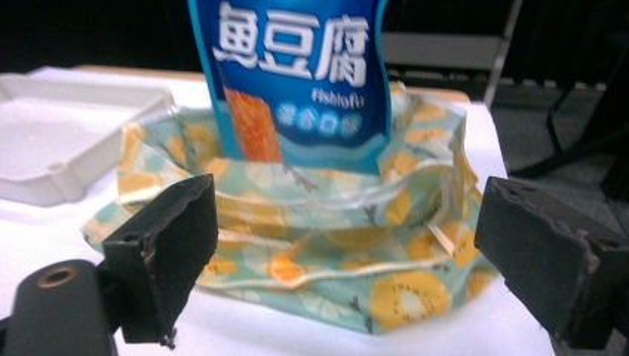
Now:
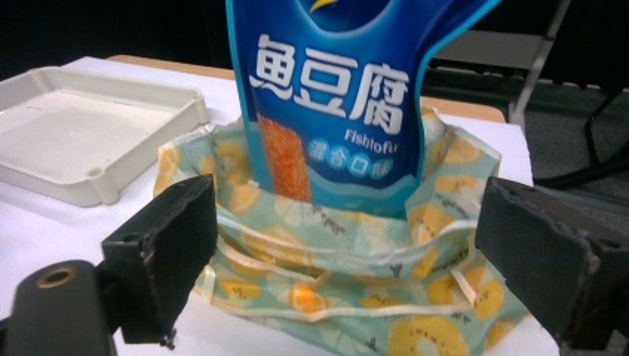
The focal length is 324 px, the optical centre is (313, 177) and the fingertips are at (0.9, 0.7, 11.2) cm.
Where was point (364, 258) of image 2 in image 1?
[337, 203]
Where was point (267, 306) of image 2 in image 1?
[244, 278]
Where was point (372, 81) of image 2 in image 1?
[335, 37]
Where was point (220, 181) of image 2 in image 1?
[192, 164]
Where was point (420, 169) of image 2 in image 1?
[389, 125]
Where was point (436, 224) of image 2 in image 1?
[407, 167]
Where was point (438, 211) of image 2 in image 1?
[408, 157]
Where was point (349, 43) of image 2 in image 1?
[308, 1]
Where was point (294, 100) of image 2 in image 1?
[259, 66]
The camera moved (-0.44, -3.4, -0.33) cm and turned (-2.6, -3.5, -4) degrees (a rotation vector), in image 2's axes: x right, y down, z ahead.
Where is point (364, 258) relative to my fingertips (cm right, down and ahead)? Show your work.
Same point in image 1: (337, 203)
Lens distortion: small
Corrected for the turn = (337, 203) rotated by (2.6, 3.5, 4) degrees = (356, 191)
Disparity in y = 191 - 258 = -67 px
Pixels from centre = 191 - 177 = 14 px
Depth = (focal length * move down - pixels from centre * move ahead) / disparity = (324 * (-3.4) - 14 * (-0.33)) / (-67) = (-1101.6 - (-4.62)) / (-67) = -1096.98 / (-67) = 16.4 cm
Right of the camera = (x - centre x) * depth / focal length = (364 - 313) * 16.4 / 324 = 2.6 cm
Down from the camera = (y - centre y) * depth / focal length = (258 - 177) * 16.4 / 324 = 4.1 cm
From the fingertips = (right, down, depth) - fingertips = (2.6, 4.1, 16.4) - (0.9, 0.7, 11.2) = (1.7, 3.4, 5.2) cm
Would the fingertips close on that exact spot? no
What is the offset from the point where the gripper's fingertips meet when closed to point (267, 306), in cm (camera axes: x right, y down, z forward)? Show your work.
Same point in image 1: (244, 278)
Lens distortion: small
Corrected for the turn = (244, 278) rotated by (2.6, 3.5, 4) degrees = (259, 257)
Disparity in y = 257 - 306 = -49 px
Pixels from centre = 257 - 177 = 80 px
Depth = (focal length * move down - pixels from centre * move ahead) / disparity = (324 * (-3.4) - 80 * (-0.33)) / (-49) = (-1101.6 - (-26.4)) / (-49) = -1075.2 / (-49) = 21.9 cm
Right of the camera = (x - centre x) * depth / focal length = (267 - 313) * 21.9 / 324 = -3.1 cm
Down from the camera = (y - centre y) * depth / focal length = (306 - 177) * 21.9 / 324 = 8.7 cm
From the fingertips = (right, down, depth) - fingertips = (-3.1, 8.7, 21.9) - (0.9, 0.7, 11.2) = (-4.0, 8.0, 10.7) cm
Would the fingertips close on that exact spot? no
